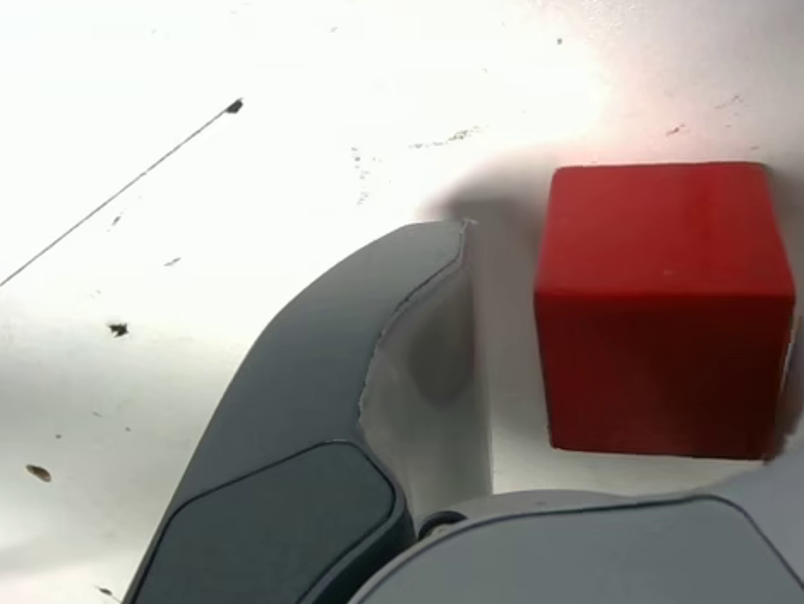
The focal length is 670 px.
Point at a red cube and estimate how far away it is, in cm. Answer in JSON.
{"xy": [666, 280], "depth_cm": 10.2}
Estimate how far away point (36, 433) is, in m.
0.241
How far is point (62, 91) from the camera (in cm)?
14.6
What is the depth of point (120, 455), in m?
0.239
